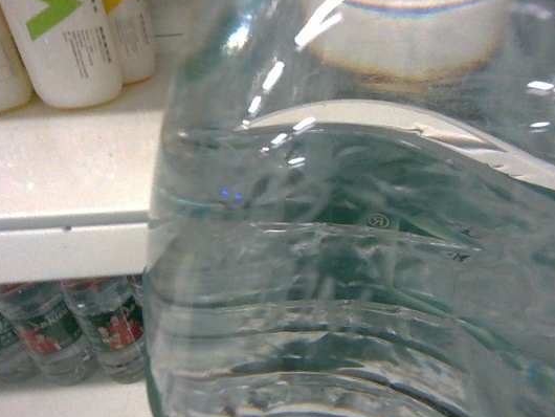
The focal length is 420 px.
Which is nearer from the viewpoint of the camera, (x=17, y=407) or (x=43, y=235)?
(x=43, y=235)

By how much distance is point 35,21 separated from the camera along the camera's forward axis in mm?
296

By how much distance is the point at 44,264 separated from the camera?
217mm

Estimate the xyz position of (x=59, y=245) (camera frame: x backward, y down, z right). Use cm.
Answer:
(-21.3, 1.9, -10.8)

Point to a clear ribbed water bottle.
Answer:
(377, 273)

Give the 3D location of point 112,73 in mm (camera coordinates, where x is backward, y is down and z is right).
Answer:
(-340, -106, -130)

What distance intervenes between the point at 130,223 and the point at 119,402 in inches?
12.63

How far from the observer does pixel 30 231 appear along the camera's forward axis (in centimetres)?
21.1

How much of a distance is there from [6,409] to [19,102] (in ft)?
1.07

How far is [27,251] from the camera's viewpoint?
21.5 centimetres

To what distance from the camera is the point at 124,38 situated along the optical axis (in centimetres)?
35.3

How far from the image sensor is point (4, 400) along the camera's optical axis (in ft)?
1.51

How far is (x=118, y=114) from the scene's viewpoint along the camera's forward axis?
0.32m

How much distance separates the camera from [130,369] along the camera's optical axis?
44.7 centimetres

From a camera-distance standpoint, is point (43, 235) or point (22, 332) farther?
point (22, 332)

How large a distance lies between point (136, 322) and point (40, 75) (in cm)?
23.9

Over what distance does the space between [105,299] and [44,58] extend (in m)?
0.21

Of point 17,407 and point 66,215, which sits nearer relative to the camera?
point 66,215
